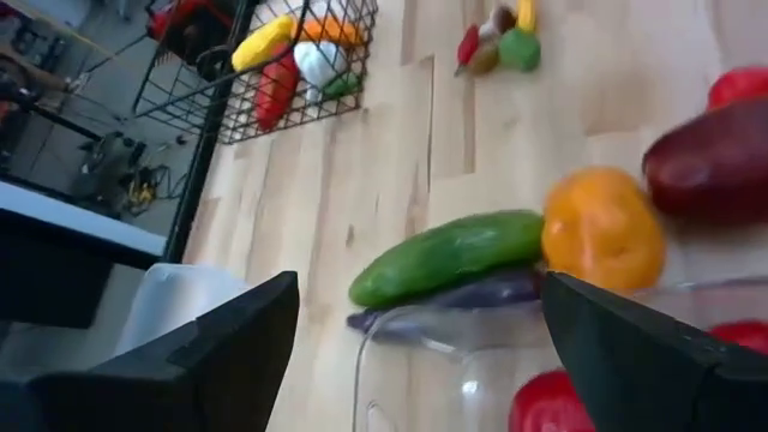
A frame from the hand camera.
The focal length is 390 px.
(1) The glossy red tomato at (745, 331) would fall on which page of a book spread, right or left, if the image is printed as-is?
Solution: right
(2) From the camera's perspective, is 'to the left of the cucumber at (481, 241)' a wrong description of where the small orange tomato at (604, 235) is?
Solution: yes
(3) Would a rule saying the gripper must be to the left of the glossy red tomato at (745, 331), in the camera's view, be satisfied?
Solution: yes
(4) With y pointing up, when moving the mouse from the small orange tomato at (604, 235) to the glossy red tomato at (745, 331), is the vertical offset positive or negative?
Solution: negative
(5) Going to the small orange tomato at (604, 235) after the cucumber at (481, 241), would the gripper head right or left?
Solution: right
